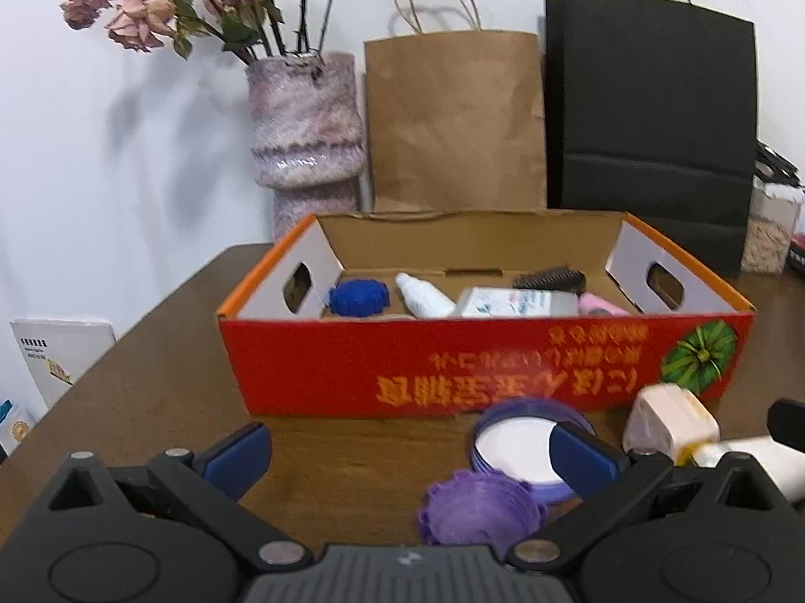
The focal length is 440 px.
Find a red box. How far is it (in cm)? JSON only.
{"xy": [298, 359], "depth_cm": 23.3}
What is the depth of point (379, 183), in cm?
50.9
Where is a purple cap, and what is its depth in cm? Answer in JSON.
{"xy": [470, 509], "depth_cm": 17.5}
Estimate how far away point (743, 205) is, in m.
0.396
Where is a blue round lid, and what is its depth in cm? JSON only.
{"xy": [360, 298], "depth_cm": 36.6}
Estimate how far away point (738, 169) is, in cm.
37.9
